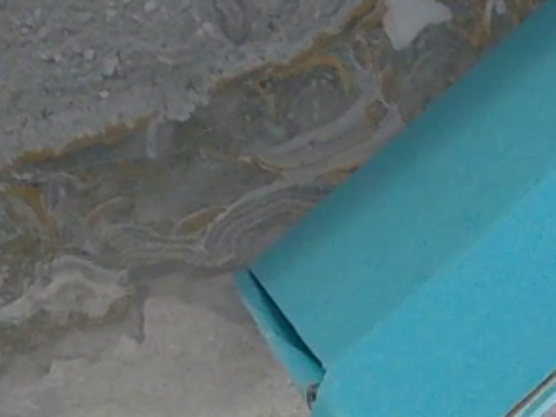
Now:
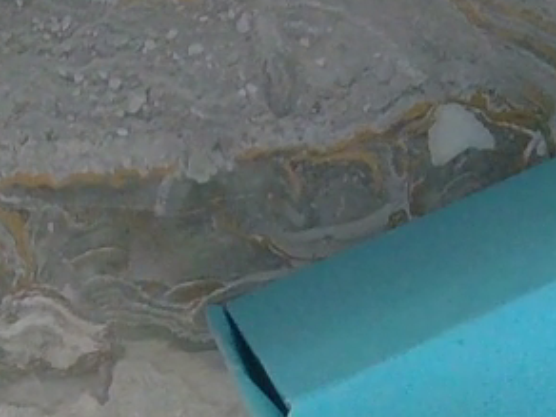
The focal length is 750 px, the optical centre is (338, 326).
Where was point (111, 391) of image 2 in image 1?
[145, 329]
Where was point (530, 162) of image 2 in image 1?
[494, 24]
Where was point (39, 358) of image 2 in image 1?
[76, 312]
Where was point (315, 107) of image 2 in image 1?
[269, 27]
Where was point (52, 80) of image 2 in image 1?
[37, 66]
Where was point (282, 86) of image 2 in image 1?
[235, 16]
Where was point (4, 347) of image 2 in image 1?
[45, 308]
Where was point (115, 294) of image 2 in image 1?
[129, 239]
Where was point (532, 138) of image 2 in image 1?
out of view
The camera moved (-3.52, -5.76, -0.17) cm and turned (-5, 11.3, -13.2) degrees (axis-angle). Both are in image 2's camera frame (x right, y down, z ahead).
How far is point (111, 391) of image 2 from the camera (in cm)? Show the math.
In image 1: (145, 329)
Lens distortion: small
With the camera's turn undone = (145, 329) rotated by (5, -11.3, 13.2) degrees = (-11, 196)
Shift in y = 196 - 391 = -195 px
Pixels from centre = 196 - 326 = -130 px
Depth = (focal length · move down - pixels from centre · move ahead) / shift = (750 · (-5.76) - (-130) · (-0.17)) / (-195) = (-4320 - 22.1) / (-195) = -4342.1 / (-195) = 22.3 cm
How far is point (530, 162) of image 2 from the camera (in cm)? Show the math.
In image 1: (494, 24)
Lens distortion: small
With the camera's turn undone = (494, 24) rotated by (5, -11.3, 13.2) degrees = (420, -16)
Shift in y = -16 - 162 = -178 px
Pixels from centre = -16 - 326 = -342 px
Depth = (focal length · move down - pixels from centre · move ahead) / shift = (750 · (-5.76) - (-342) · (-0.17)) / (-178) = (-4320 - 58.14) / (-178) = -4378.14 / (-178) = 24.6 cm
